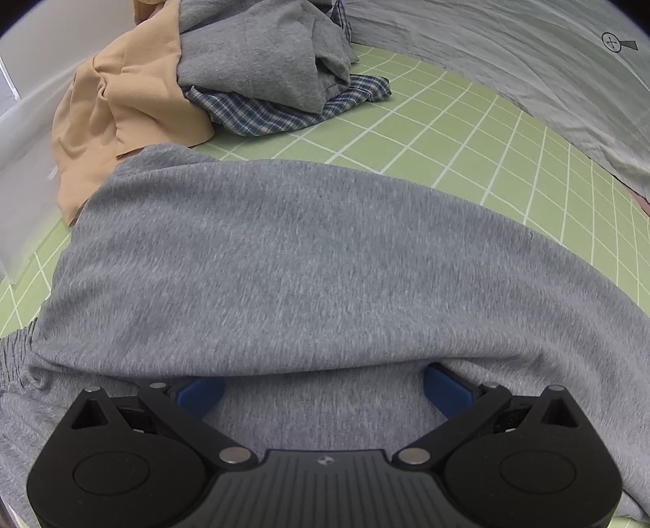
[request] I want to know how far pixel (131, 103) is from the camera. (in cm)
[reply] 17.4 cm
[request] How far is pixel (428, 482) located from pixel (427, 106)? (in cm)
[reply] 32.4 cm
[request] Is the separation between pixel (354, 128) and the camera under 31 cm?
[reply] Yes
